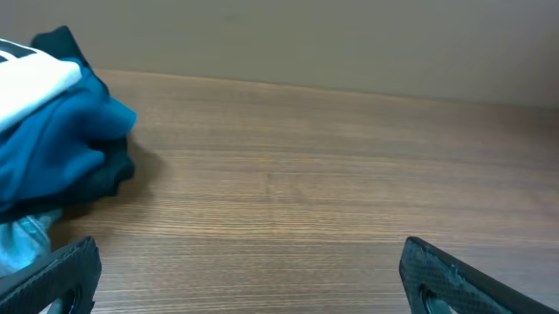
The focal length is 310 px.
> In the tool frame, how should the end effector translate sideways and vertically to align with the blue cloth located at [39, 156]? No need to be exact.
left: 16 cm, down: 4 cm
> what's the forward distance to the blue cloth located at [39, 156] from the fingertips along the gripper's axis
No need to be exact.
13 cm
